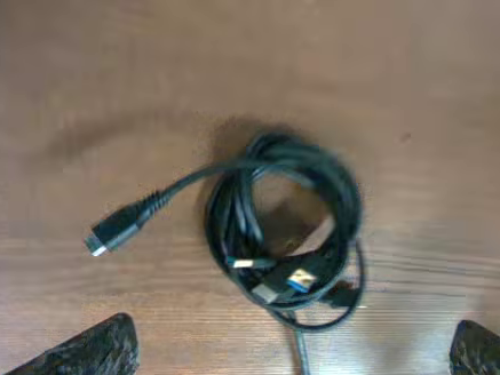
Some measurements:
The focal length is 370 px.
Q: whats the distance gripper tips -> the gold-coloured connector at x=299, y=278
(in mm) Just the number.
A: 170
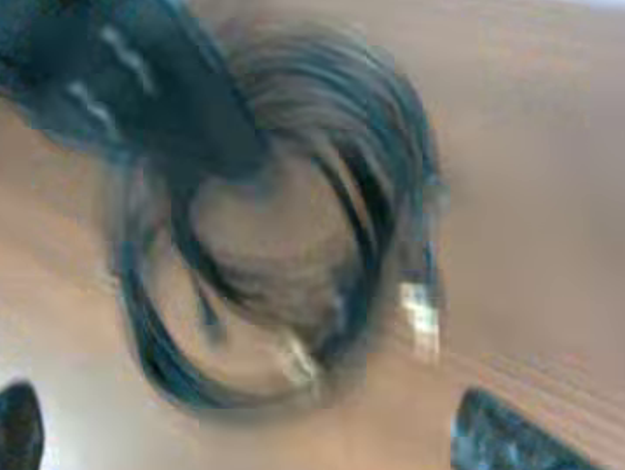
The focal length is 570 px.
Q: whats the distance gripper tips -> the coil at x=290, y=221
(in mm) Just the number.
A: 368
